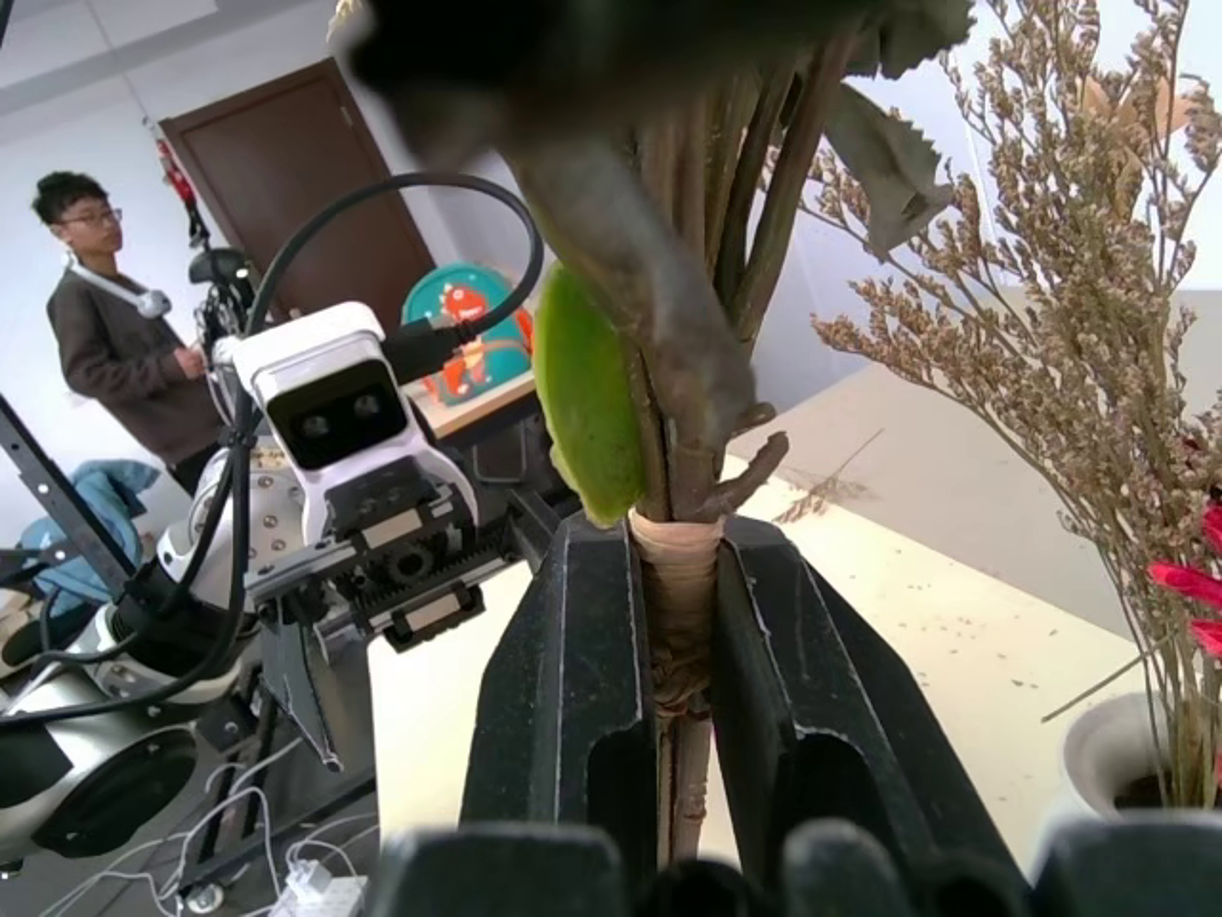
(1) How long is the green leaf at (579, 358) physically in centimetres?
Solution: ~3 centimetres
